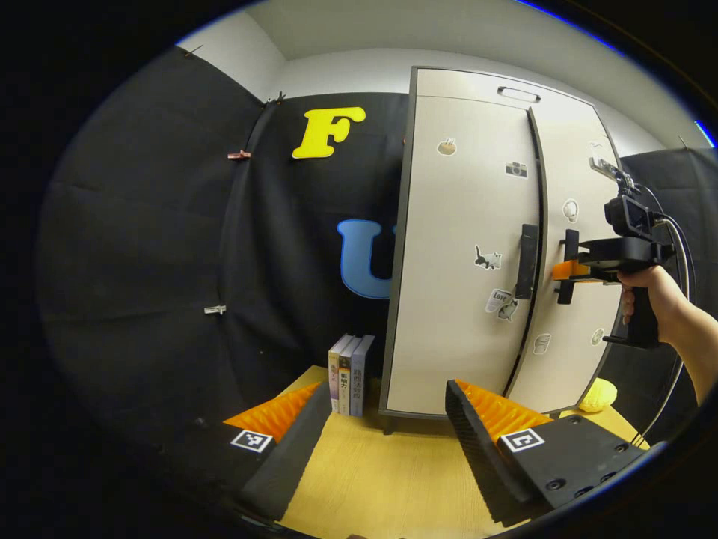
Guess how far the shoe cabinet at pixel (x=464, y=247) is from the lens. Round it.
About 40 centimeters from the camera.
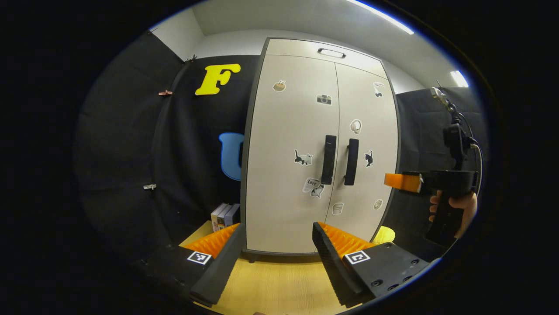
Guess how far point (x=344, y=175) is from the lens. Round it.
About 39 centimeters from the camera.
